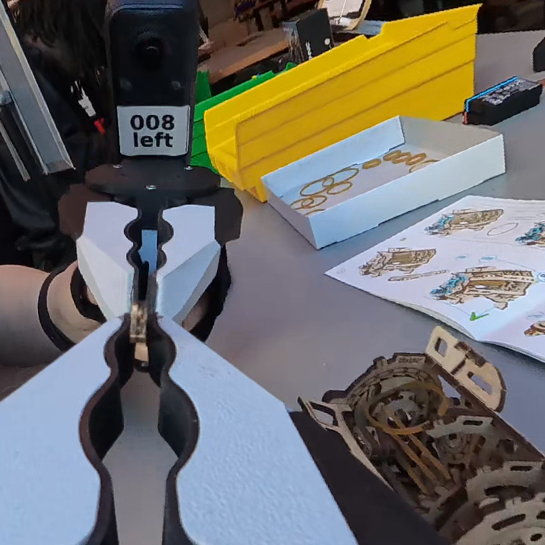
1. Can you see whether point (48, 195) or point (374, 369) is farther from the camera?
point (48, 195)
2. Can you see whether point (191, 217) or point (360, 145) is farther from the camera?
point (360, 145)
3. Camera distance of point (386, 370) (mm)?
212
4. How much is the distance from point (374, 369) to point (191, 217) (mm)?
105
